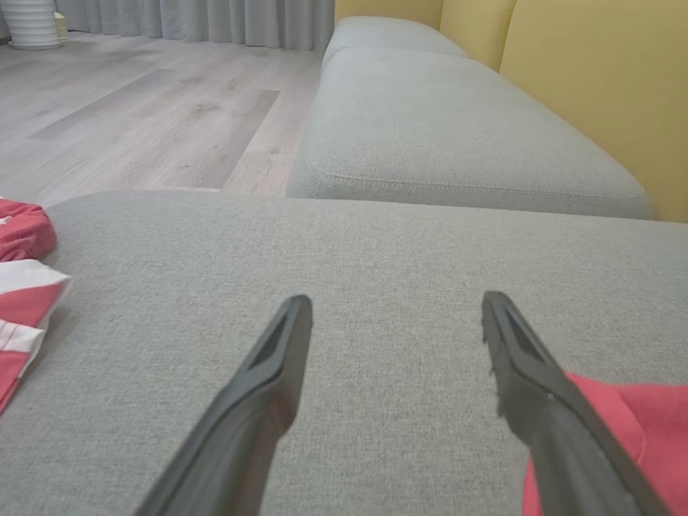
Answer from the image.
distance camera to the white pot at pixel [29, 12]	2.76 m
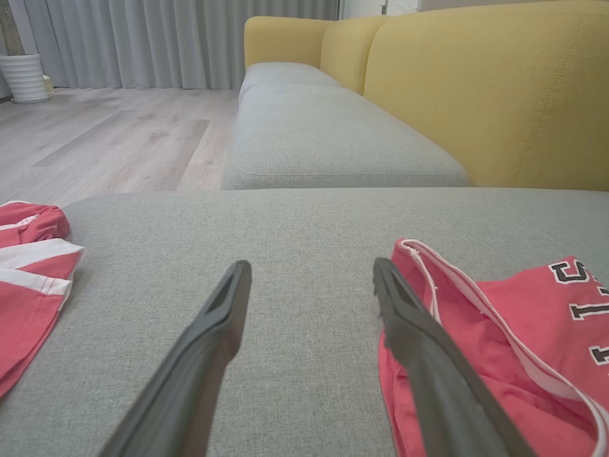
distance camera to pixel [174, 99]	2.93 m
